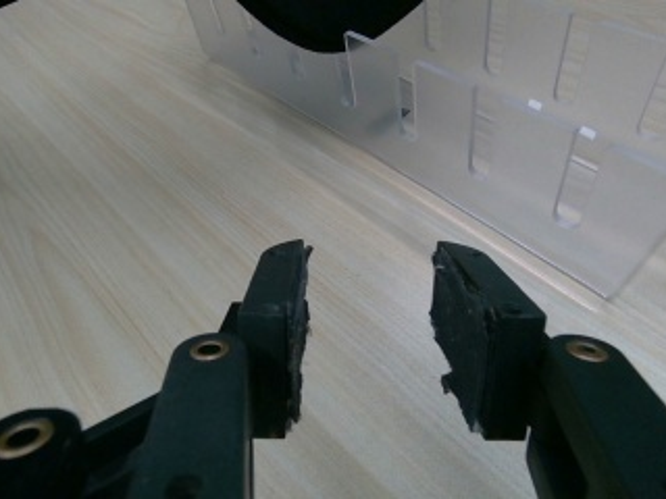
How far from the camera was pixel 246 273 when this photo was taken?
209 mm

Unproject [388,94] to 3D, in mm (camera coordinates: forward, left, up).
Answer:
(202, -25, 69)

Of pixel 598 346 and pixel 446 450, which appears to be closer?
pixel 598 346

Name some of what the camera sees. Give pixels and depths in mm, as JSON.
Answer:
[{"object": "rack", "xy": [535, 146], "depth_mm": 159}]

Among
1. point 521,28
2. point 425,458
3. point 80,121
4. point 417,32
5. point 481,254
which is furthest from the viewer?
point 80,121

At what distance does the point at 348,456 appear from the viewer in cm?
15.8

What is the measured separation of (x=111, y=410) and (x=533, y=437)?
0.532ft

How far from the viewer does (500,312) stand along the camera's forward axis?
0.244ft

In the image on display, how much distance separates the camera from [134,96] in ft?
1.005

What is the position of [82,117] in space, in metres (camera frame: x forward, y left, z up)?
(0.299, 0.167, 0.088)

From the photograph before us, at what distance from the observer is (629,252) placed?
15.9 centimetres

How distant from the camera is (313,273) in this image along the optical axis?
0.205 metres

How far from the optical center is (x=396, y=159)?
0.230 m

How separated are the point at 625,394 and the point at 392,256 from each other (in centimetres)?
14.7

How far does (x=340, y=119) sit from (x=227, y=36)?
101 millimetres

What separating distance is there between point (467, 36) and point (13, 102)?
12.23 inches

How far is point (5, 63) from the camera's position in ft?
1.166

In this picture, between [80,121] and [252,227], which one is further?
[80,121]
